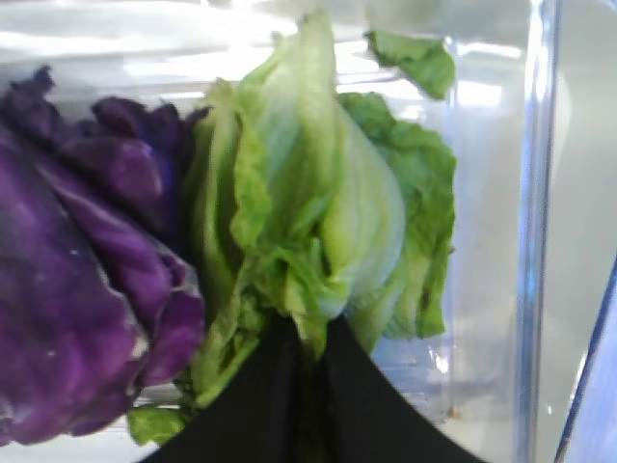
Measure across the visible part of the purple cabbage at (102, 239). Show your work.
Actual size ≈ 8.4 cm
Edges: (102, 99), (102, 427)
Apparent size = 427 - 99 = 328 px
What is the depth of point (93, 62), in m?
0.131
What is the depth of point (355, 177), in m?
0.107
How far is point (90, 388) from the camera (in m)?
0.112
